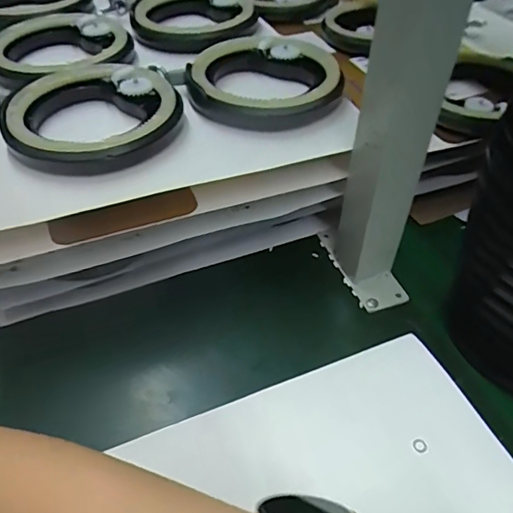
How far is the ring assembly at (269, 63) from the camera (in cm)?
41.2
